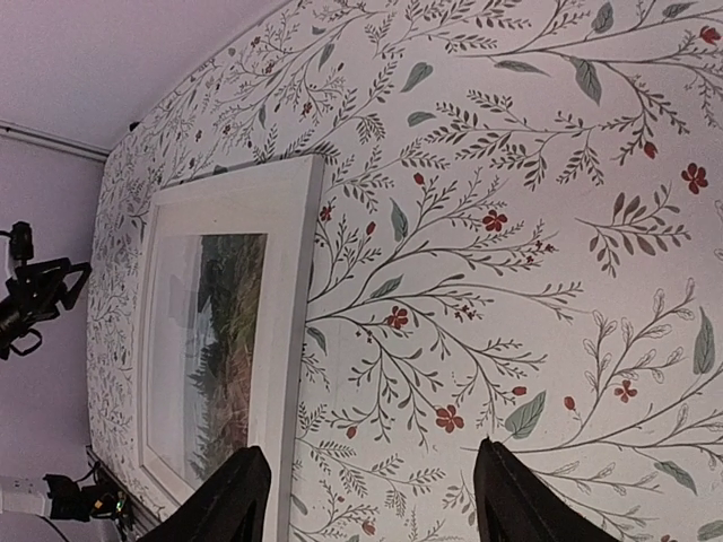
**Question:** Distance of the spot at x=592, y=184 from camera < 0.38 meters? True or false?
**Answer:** true

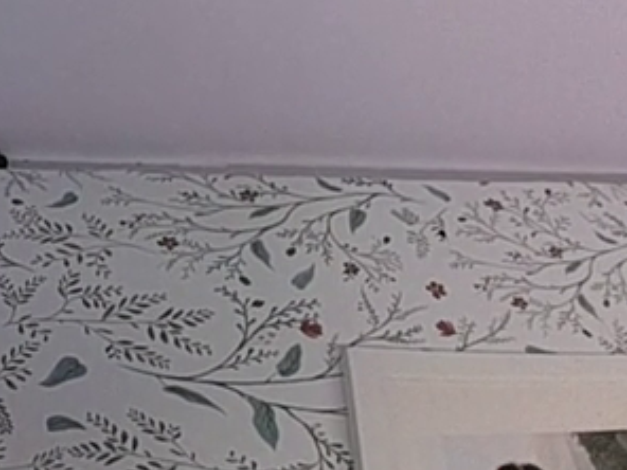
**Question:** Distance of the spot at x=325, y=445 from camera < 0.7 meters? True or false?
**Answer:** true

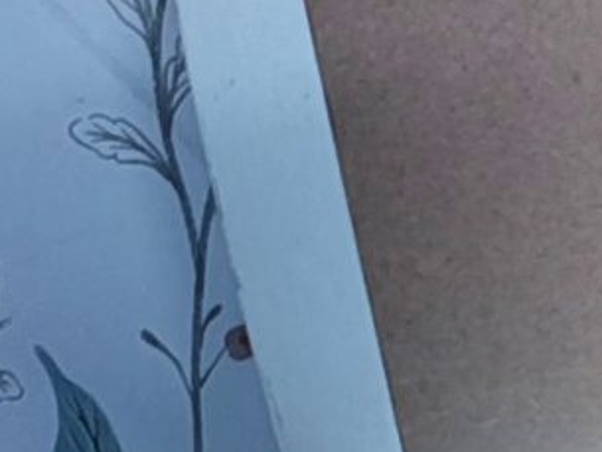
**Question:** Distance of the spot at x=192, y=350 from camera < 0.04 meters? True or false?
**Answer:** false

